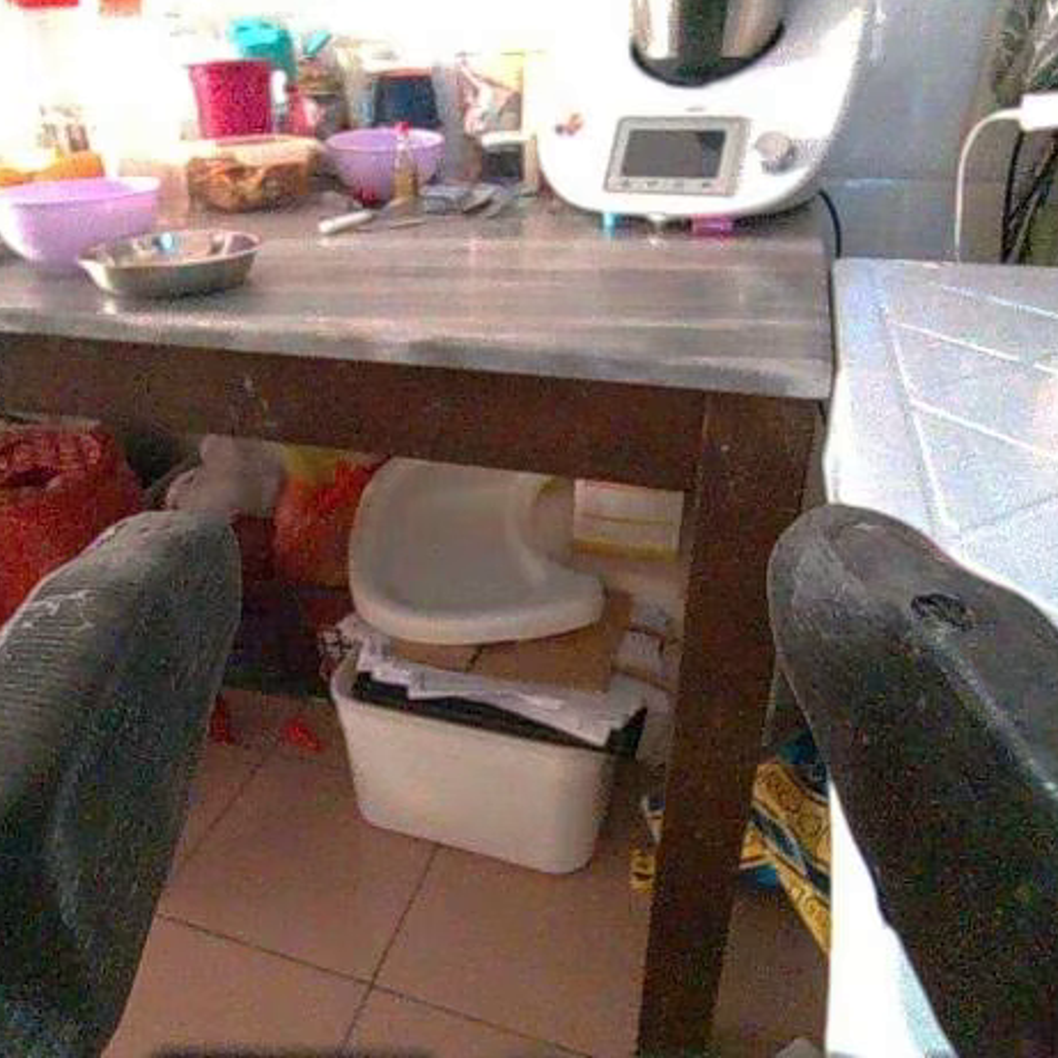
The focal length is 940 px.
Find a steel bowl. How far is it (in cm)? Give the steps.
Pixel: (148, 276)
Endpoints: (89, 271), (253, 257)
Apparent size = sqrt((253 - 89)**2 + (271 - 257)**2) = 165 px
Actual size ~ 11.4 cm
Distance = focal length * actual size / apparent size = 940 * 11.4 / 165 = 64.9 cm
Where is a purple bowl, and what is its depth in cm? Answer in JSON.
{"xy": [49, 221], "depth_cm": 70.6}
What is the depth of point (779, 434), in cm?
50.8
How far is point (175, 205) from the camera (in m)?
0.903
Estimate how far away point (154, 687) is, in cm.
7.5
